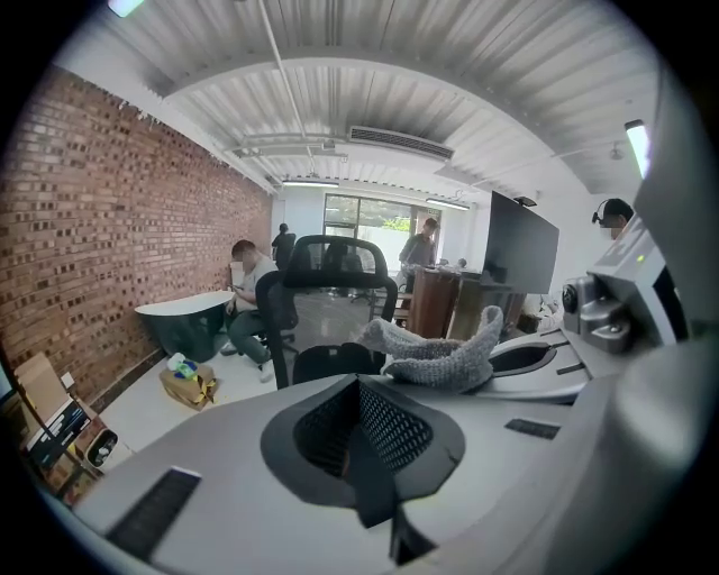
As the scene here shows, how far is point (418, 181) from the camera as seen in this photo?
3.319m

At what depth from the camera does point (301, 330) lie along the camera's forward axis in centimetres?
53.0

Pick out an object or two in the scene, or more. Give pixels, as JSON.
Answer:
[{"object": "cloth", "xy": [431, 355]}]

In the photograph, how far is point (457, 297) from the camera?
1.371 metres

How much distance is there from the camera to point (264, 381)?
1212 millimetres

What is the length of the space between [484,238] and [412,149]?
10.417 feet

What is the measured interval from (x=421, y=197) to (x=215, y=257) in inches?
181.26

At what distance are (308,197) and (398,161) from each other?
104.92 inches

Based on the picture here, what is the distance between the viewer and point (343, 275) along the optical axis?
21.37 inches

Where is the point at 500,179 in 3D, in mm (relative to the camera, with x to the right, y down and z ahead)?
(2588, -1925, 2246)

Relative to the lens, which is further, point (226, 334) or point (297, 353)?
point (226, 334)

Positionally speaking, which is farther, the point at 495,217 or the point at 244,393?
the point at 244,393

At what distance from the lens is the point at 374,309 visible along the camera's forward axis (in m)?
0.624

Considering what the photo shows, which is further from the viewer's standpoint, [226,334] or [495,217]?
[226,334]

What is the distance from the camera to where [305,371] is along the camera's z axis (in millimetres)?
531

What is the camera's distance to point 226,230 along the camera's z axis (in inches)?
88.02

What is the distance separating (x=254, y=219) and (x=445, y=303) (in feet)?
12.183

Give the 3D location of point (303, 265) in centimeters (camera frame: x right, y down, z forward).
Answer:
(-16.0, -5.6, 48.3)
